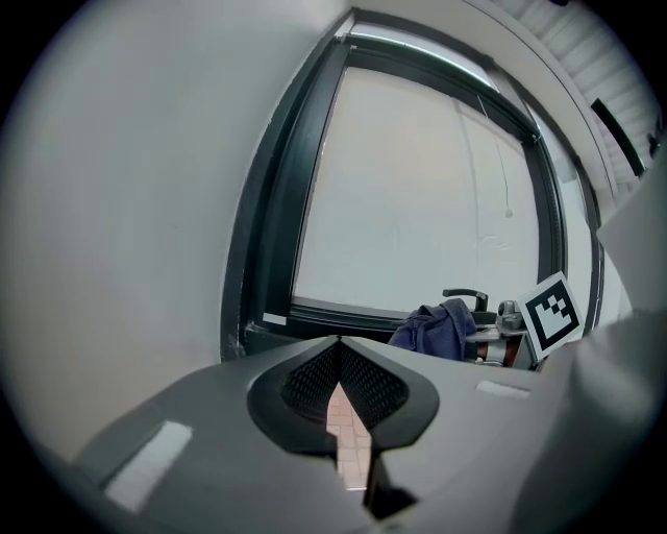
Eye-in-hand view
Query: Need to know if pixel (339, 125) is further from the camera than pixel (222, 138). (yes/no)
Result: yes
Query: Need to know if pixel (334, 368) is further from the camera than pixel (227, 143). (yes/no)
Result: no
Query: Need to know if pixel (328, 357) is further from the camera than pixel (414, 181). (yes/no)
Result: no
Query: how far apart pixel (414, 181) and pixel (222, 138)
Reply in plain English.
Result: It comes to 0.349 meters.
Query: How far is pixel (422, 299) from where the picture was taken? Reply in plain English.
Result: Maybe 0.296 meters.
